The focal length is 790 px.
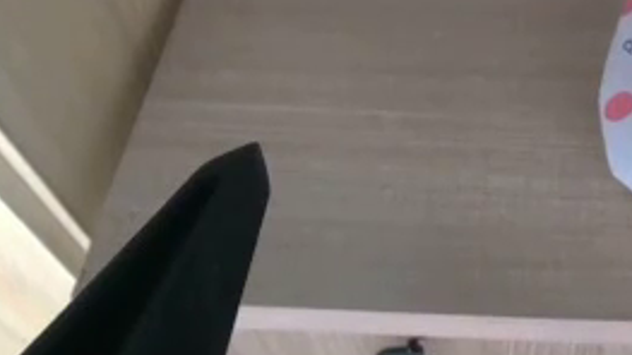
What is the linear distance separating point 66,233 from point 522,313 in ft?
0.89

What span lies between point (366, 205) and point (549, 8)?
190mm

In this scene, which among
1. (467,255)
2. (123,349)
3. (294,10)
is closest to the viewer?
(123,349)

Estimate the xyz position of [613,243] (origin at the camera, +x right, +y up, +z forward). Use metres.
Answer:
(0.157, -0.036, 0.404)

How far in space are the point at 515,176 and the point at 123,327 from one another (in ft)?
1.20

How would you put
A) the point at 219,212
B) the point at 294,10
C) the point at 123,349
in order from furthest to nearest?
the point at 294,10
the point at 219,212
the point at 123,349

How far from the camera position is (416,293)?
1.337 feet

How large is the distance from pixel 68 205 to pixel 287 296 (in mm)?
147

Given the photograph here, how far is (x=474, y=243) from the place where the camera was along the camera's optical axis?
1.376 feet

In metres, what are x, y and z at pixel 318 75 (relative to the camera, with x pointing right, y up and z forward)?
(0.003, 0.062, 0.506)

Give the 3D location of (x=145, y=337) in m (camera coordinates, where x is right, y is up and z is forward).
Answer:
(-0.019, -0.018, 0.097)

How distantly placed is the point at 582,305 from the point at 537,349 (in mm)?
82

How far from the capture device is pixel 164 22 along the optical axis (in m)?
0.57

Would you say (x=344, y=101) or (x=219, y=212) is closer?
(x=219, y=212)

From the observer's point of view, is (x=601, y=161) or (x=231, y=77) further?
(x=231, y=77)

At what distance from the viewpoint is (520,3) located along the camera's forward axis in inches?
20.40

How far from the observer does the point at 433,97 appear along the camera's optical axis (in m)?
0.48

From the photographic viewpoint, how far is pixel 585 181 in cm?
43.0

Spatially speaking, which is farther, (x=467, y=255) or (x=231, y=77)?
(x=231, y=77)

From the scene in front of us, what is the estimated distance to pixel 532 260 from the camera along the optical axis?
407 millimetres

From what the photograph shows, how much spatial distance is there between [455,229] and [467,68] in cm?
11.8

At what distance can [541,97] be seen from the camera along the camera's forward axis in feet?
1.54

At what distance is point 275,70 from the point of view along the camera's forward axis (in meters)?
0.51
